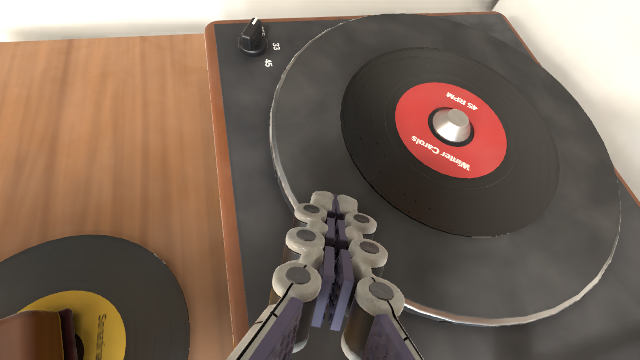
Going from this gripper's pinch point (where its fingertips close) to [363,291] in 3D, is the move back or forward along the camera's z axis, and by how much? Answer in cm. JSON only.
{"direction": "back", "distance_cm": 6.1}

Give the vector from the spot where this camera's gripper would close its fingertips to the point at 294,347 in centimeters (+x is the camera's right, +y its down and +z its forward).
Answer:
(-1.3, 2.8, -5.9)

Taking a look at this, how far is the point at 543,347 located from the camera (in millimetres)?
182

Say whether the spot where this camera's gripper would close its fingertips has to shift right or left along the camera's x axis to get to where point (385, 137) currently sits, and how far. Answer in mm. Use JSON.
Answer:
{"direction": "right", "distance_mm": 42}

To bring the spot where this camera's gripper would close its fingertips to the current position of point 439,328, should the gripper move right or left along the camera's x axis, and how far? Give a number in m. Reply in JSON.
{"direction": "right", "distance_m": 0.068}

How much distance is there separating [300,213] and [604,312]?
8.90 inches

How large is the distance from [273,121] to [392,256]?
12.4 centimetres

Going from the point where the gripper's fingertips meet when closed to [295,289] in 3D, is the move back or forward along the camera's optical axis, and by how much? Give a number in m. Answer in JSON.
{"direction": "back", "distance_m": 0.066}

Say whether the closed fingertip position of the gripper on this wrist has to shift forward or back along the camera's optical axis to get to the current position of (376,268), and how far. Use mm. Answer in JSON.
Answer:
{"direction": "back", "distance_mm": 41}

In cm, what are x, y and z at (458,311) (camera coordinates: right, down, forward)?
(8.0, 7.6, 16.7)

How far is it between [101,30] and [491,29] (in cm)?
45.5

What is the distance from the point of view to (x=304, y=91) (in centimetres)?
22.5

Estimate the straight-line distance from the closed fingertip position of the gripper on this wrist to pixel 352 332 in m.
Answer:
0.06

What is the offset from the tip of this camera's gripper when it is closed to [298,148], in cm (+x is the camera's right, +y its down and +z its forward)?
(-2.1, -4.5, 5.4)

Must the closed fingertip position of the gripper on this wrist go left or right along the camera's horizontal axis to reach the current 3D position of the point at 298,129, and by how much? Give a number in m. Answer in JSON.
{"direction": "left", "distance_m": 0.021}

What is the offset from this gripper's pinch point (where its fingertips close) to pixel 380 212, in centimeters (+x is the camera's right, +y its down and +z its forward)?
(3.4, -0.2, 4.1)

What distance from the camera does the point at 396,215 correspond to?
18.9 centimetres

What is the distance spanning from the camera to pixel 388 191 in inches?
7.63

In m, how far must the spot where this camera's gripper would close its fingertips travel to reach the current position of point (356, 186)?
0.05

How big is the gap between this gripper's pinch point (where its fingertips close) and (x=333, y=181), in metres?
0.05
